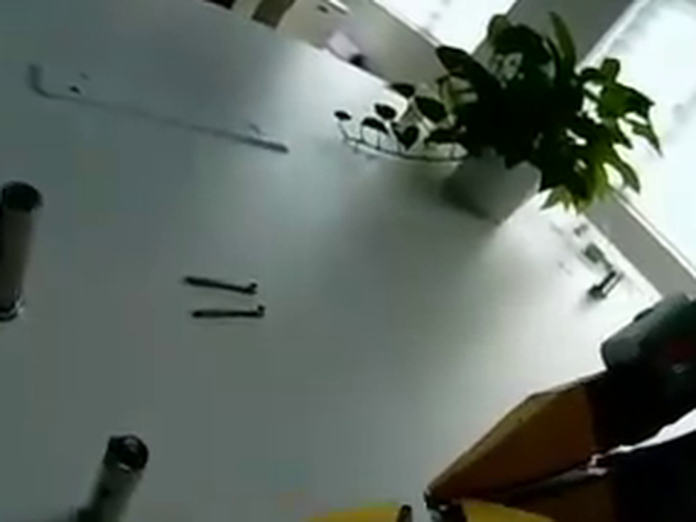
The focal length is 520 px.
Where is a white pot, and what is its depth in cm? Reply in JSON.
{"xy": [481, 182], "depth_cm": 85.3}
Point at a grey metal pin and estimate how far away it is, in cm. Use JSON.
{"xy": [20, 199], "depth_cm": 16.8}
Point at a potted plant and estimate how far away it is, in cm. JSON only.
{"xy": [530, 121], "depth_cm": 78.4}
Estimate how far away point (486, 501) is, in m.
0.126
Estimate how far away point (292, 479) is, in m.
0.245
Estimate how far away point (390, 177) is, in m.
0.726
